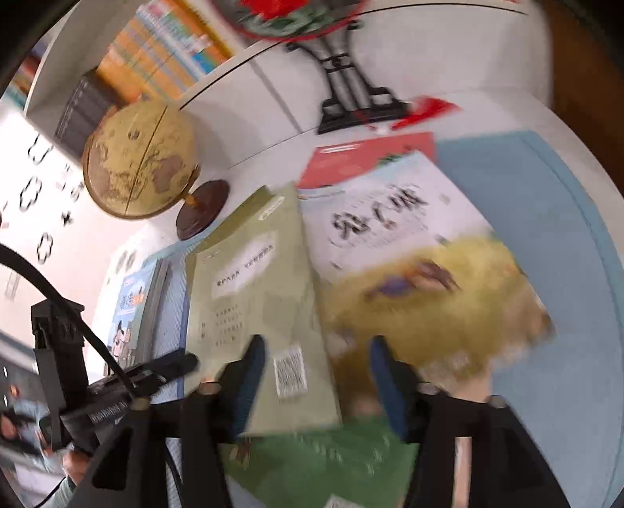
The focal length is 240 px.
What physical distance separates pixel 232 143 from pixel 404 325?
417 millimetres

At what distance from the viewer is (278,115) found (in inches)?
14.31

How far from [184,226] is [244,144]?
0.596 ft

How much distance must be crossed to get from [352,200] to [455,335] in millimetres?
152

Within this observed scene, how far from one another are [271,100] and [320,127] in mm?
92

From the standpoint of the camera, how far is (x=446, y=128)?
0.252 m

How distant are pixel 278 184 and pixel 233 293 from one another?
0.181 m

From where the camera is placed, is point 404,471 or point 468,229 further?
point 468,229

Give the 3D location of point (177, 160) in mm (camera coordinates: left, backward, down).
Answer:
(184, -284, -133)

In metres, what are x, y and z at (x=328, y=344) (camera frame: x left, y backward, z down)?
(-0.012, -0.161, 0.062)

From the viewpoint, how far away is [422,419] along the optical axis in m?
0.060

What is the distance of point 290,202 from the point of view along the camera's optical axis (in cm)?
23.5

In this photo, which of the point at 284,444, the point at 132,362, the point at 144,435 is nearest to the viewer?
the point at 144,435

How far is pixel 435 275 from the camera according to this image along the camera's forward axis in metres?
0.153

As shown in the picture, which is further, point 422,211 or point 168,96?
point 168,96

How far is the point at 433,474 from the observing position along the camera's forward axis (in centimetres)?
3.5

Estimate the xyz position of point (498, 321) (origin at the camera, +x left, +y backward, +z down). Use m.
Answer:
(-0.119, -0.119, 0.040)

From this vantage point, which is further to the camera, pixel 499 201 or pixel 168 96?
pixel 168 96

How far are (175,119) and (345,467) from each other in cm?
42.2

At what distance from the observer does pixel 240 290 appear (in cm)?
21.5

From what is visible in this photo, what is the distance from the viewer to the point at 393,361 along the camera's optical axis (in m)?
0.091

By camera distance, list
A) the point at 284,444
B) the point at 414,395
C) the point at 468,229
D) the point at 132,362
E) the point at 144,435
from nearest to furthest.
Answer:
the point at 144,435 → the point at 414,395 → the point at 284,444 → the point at 468,229 → the point at 132,362

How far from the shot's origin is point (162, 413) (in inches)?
2.44
